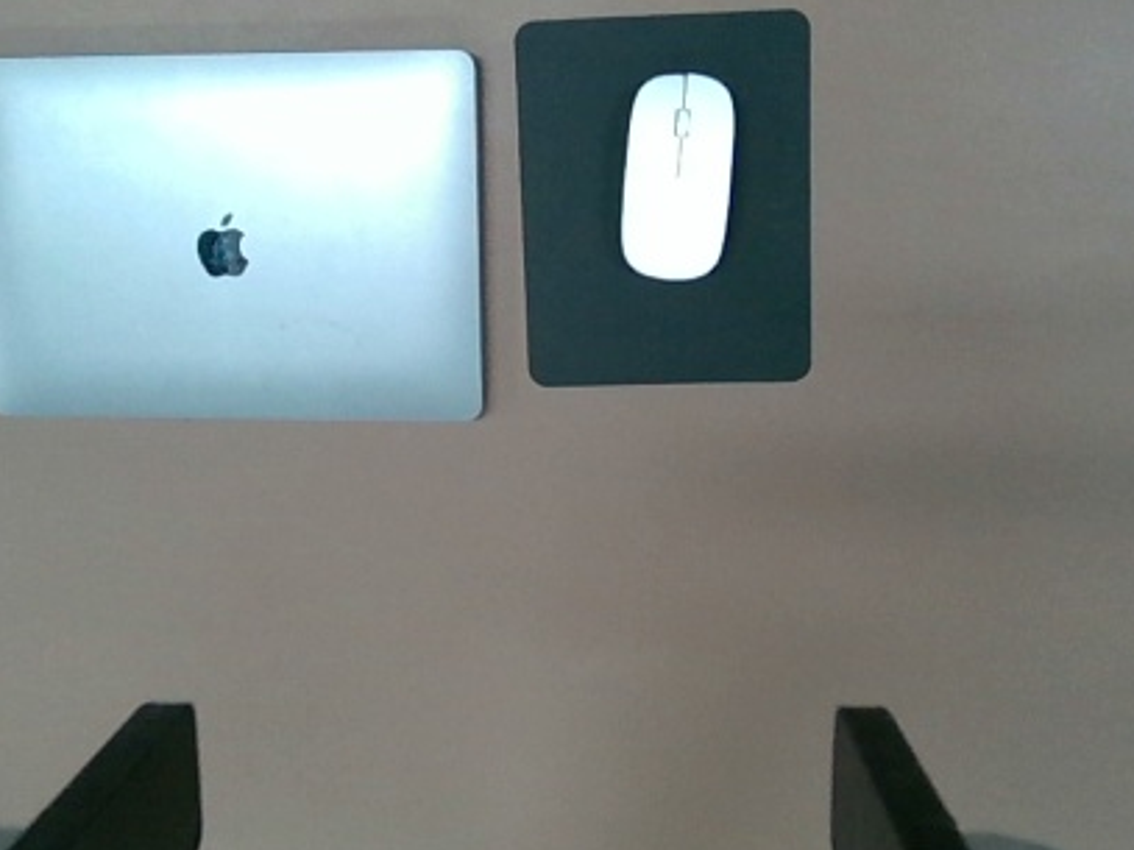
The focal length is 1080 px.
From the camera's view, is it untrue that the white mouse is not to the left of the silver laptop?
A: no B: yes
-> A: no
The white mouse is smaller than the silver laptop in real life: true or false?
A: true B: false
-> A: true
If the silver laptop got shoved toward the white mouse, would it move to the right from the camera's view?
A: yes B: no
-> A: yes
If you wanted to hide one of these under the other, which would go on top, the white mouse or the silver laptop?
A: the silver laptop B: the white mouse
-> A: the silver laptop
